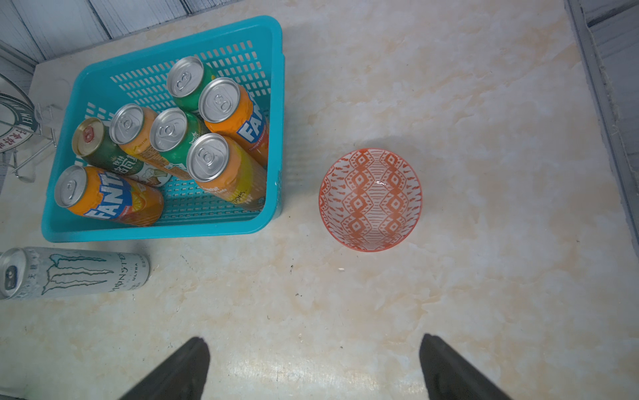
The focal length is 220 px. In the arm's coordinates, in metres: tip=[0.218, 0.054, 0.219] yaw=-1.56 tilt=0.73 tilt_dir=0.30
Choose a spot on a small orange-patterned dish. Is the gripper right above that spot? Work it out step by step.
Small orange-patterned dish: pixel (371, 189)
Spot straight below the gripper: (355, 291)
Offset right in the image ≈ 0.026 m
Offset up in the image ≈ 0.122 m
Image right, in the arm's axes = (cos(yaw), sin(yaw)) = (cos(-1.56), sin(-1.56)) = (0.011, -1.000)
Image up, in the arm's axes = (-sin(yaw), cos(yaw)) = (1.000, 0.011)
Move = offset right × image right + offset up × image up = 0.026 × (0.011, -1.000) + 0.122 × (1.000, 0.011) = (0.122, -0.025) m
New position = tip + move = (0.218, 0.054) + (0.122, -0.025) = (0.340, 0.029) m
Length of the move = √(0.122² + (-0.025)²) = 0.125 m
Lined up (within 0.02 m)? 0.125 ≥ 0.02, so no
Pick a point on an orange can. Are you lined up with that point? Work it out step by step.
Orange can: pixel (96, 193)
Spot straight below the gripper: (355, 291)
Offset right in the image ≈ -0.317 m
Offset up in the image ≈ 0.110 m
Image right, in the arm's axes = (cos(yaw), sin(yaw)) = (cos(-1.56), sin(-1.56)) = (0.011, -1.000)
Image up, in the arm's axes = (-sin(yaw), cos(yaw)) = (1.000, 0.011)
Move = offset right × image right + offset up × image up = -0.317 × (0.011, -1.000) + 0.110 × (1.000, 0.011) = (0.107, 0.318) m
New position = tip + move = (0.218, 0.054) + (0.107, 0.318) = (0.325, 0.372) m
Length of the move = √(0.107² + 0.318²) = 0.336 m
Lined up (within 0.02 m)? 0.336 ≥ 0.02, so no
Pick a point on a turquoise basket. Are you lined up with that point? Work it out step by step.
Turquoise basket: pixel (240, 47)
Spot straight below the gripper: (355, 291)
Offset right in the image ≈ -0.142 m
Offset up in the image ≈ 0.305 m
Image right, in the arm's axes = (cos(yaw), sin(yaw)) = (cos(-1.56), sin(-1.56)) = (0.011, -1.000)
Image up, in the arm's axes = (-sin(yaw), cos(yaw)) = (1.000, 0.011)
Move = offset right × image right + offset up × image up = -0.142 × (0.011, -1.000) + 0.305 × (1.000, 0.011) = (0.303, 0.145) m
New position = tip + move = (0.218, 0.054) + (0.303, 0.145) = (0.521, 0.199) m
Length of the move = √(0.303² + 0.145²) = 0.336 m
Lined up (within 0.02 m)? 0.336 ≥ 0.02, so no
